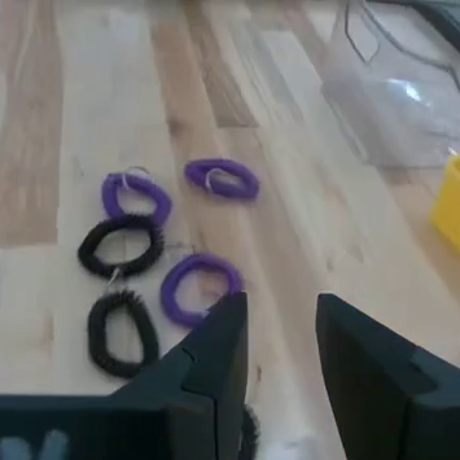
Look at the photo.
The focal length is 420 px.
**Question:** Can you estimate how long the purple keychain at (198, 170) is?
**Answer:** Approx. 5.9 centimeters.

